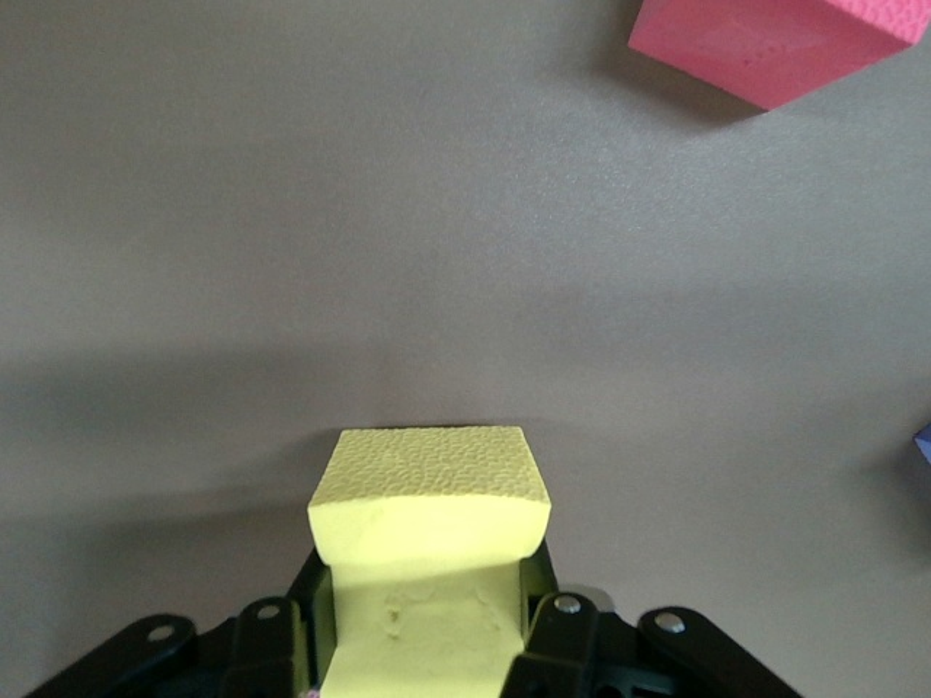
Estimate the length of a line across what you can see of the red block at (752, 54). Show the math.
Real span: about 7.2 cm
Endpoints: (648, 54), (892, 54)
Span in the image = 892 - 648 = 244 px
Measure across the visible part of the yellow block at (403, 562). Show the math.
Real span: about 4.7 cm
Endpoints: (325, 562), (517, 562)
Span in the image = 517 - 325 = 192 px
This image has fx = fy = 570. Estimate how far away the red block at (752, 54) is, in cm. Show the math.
Depth = focal length * real span / span in the image = 570 * 7.2 / 244 = 16.8 cm
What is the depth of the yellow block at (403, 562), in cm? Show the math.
Depth = focal length * real span / span in the image = 570 * 4.7 / 192 = 14.0 cm
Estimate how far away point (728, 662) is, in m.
0.095
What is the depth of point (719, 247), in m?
0.212
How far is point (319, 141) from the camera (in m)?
0.193
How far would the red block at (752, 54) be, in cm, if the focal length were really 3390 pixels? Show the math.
Depth = focal length * real span / span in the image = 3390 * 7.2 / 244 = 100.0 cm
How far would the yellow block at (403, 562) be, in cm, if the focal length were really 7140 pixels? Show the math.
Depth = focal length * real span / span in the image = 7140 * 4.7 / 192 = 174.8 cm
